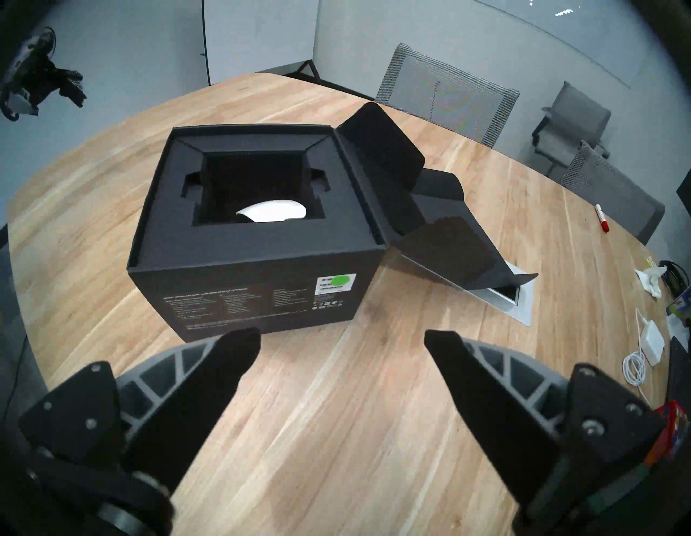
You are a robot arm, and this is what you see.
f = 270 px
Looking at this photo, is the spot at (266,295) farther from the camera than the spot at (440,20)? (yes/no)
No.

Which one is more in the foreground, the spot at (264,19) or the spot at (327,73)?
spot at (264,19)

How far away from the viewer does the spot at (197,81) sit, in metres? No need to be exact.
1.8

